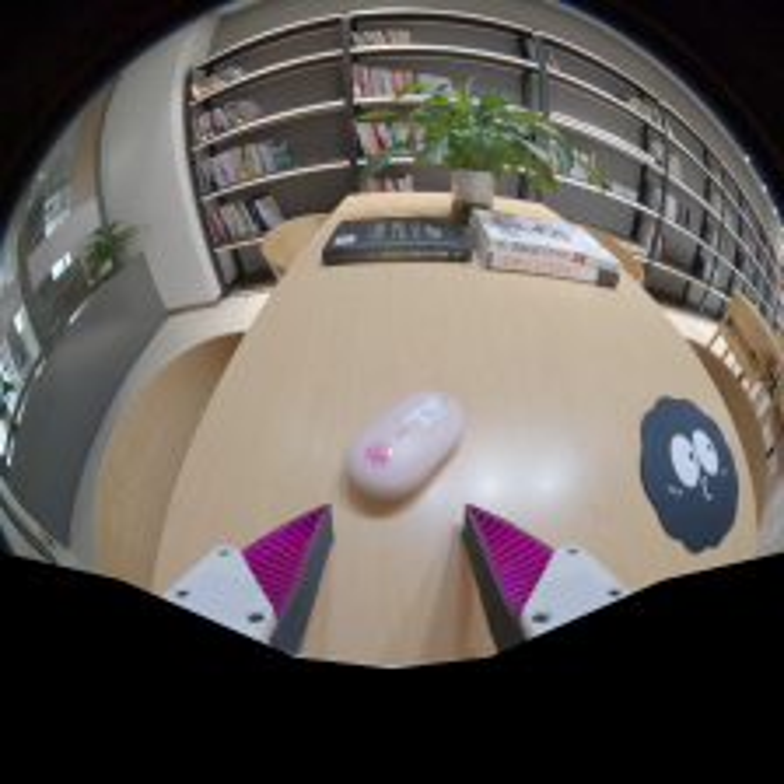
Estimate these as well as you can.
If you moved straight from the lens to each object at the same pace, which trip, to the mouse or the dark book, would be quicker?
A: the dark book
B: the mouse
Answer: B
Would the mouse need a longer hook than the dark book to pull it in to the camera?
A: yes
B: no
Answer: B
